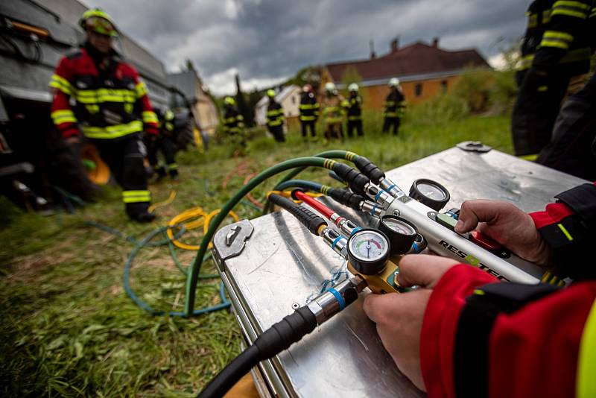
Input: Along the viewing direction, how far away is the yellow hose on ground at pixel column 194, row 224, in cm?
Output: About 215 centimetres
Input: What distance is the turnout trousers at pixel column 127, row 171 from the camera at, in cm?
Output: About 226 centimetres
